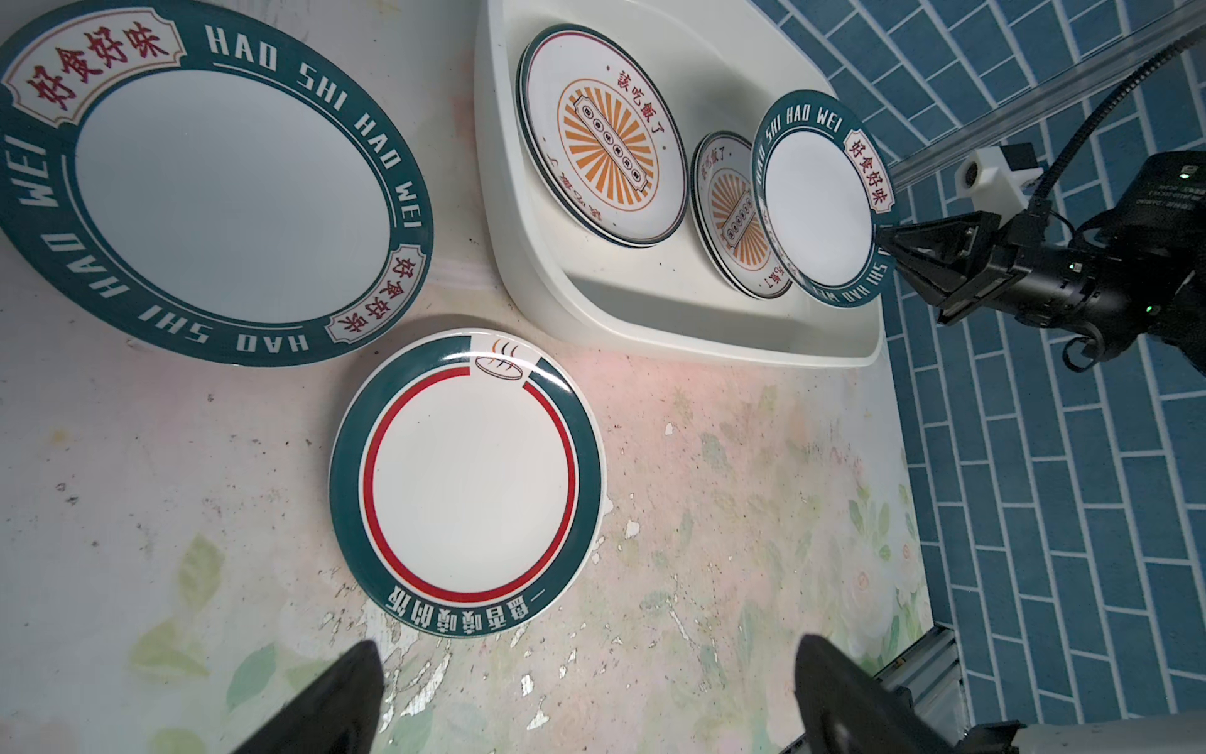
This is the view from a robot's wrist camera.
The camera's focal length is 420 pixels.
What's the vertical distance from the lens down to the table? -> Approx. 11.0in.
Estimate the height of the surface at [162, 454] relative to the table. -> Approx. 0.0in.
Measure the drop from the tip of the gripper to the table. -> Approx. 7.7in.
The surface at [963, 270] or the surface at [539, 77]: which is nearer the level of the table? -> The surface at [539, 77].
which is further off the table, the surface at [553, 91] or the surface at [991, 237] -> The surface at [991, 237].
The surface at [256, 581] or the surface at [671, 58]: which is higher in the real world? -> The surface at [671, 58].
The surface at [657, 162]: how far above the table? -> Approx. 0.7in.
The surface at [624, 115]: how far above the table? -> Approx. 0.7in.
